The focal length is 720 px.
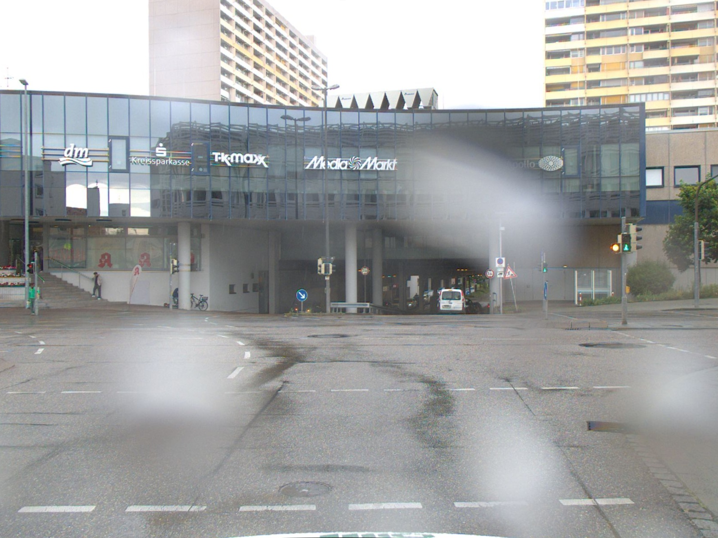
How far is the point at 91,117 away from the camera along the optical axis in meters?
42.1

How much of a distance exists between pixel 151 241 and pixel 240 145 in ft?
29.2

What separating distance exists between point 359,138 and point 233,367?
36.3 m

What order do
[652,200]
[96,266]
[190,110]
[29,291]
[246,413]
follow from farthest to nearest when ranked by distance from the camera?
1. [652,200]
2. [96,266]
3. [190,110]
4. [29,291]
5. [246,413]

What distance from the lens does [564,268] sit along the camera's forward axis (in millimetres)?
54864

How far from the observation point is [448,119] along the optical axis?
157 ft

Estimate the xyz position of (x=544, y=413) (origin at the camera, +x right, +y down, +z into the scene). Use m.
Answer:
(2.02, 1.49, 7.93)

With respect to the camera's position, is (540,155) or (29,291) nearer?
(29,291)

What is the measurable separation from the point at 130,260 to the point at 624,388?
42.5 metres

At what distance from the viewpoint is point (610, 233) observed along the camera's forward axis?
53.9 meters

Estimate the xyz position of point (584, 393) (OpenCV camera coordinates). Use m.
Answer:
(2.83, 1.50, 9.21)

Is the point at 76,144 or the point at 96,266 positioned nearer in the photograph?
the point at 76,144

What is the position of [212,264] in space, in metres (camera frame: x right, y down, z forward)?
(-10.12, -0.31, 50.00)

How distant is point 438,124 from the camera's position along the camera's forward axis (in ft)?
157

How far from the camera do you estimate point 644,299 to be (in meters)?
43.8

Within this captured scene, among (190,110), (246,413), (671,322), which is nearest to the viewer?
(246,413)

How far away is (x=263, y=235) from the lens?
58.8 metres

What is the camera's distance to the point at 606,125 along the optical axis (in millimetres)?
47068

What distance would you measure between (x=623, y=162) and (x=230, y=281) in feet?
91.7

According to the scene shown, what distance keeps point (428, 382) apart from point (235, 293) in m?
44.3

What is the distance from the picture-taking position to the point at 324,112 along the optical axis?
154 ft

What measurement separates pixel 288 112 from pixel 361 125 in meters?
4.83

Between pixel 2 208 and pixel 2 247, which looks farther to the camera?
pixel 2 247
